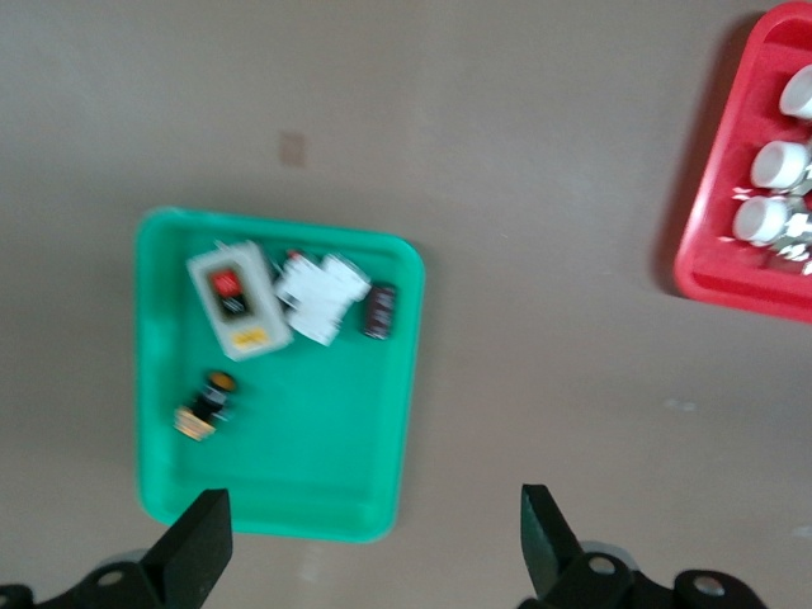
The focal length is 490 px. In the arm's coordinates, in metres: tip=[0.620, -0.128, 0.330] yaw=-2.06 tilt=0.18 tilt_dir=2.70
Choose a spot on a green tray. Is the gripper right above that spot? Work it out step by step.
Green tray: at (306, 457)
Going straight down, the gripper lands at: (395, 290)
Offset right in the image ≈ -0.102 m
Offset up in the image ≈ -0.187 m
Image right, in the arm's axes = (cos(yaw), sin(yaw)) = (cos(-2.06), sin(-2.06)) = (-0.470, -0.883)
Image up, in the arm's axes = (-sin(yaw), cos(yaw)) = (0.883, -0.470)
Move = offset right * image right + offset up * image up = -0.102 * (-0.470, -0.883) + (-0.187) * (0.883, -0.470) = (-0.117, 0.178) m
New position = tip + move = (0.620, -0.128) + (-0.117, 0.178) = (0.503, 0.050) m
Distance to move = sqrt((-0.117)^2 + 0.178^2) = 0.213 m
Lined up (within 0.02 m)? 0.213 >= 0.02, so no
